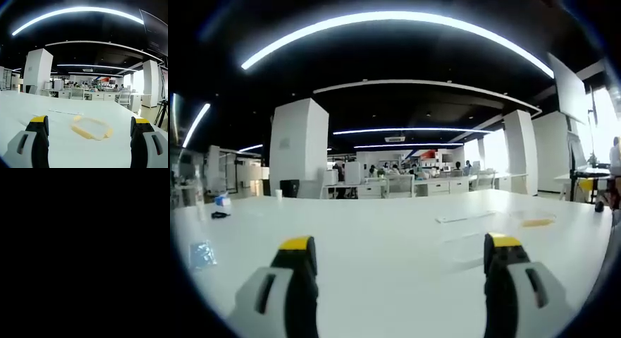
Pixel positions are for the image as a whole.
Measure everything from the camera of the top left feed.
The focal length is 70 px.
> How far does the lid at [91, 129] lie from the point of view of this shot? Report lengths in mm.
325 mm
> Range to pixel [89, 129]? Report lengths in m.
0.324 m
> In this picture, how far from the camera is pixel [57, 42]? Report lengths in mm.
2760 mm
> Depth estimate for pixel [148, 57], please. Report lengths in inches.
107.0 in
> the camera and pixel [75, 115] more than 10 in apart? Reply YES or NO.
YES
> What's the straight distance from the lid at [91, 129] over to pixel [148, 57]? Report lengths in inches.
180.9 in
